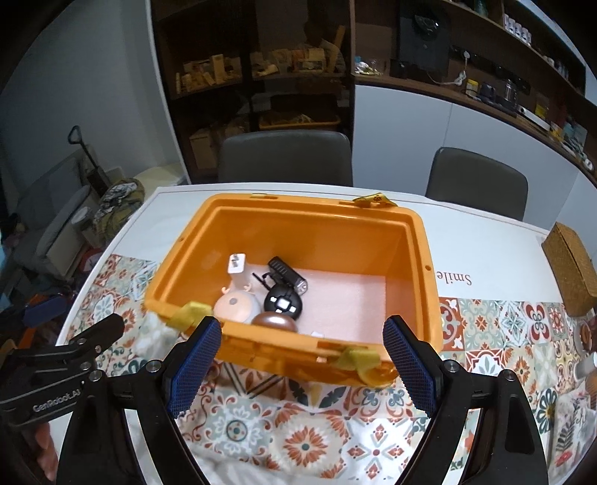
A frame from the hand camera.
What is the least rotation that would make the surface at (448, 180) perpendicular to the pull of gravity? 67 degrees
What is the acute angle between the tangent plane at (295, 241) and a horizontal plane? 87 degrees
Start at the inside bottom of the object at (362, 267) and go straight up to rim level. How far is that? 14.1 centimetres
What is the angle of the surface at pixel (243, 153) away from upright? 25 degrees
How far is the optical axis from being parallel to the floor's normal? 44 degrees
